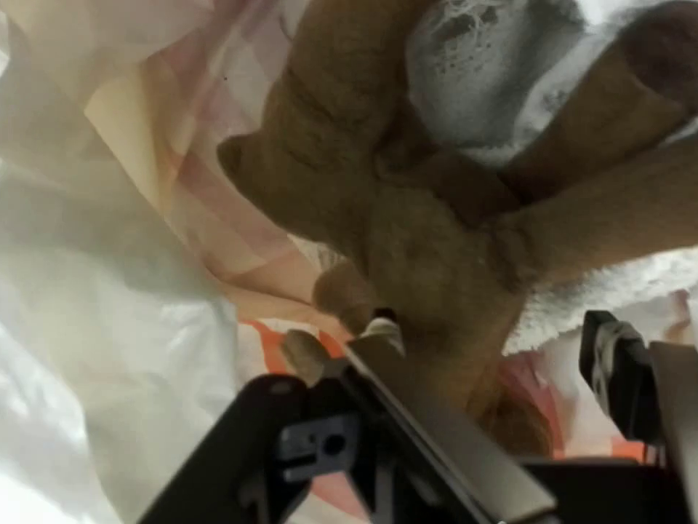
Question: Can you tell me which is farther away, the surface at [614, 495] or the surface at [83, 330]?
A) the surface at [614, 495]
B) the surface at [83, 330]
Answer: B

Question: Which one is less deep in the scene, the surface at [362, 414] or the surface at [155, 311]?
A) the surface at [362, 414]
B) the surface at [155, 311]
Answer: A

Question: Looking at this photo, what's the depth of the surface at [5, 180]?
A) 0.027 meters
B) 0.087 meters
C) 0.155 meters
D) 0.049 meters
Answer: C

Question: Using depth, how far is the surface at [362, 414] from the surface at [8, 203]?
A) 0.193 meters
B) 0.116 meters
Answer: B

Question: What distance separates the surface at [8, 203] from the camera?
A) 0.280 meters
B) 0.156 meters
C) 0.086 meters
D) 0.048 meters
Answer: B

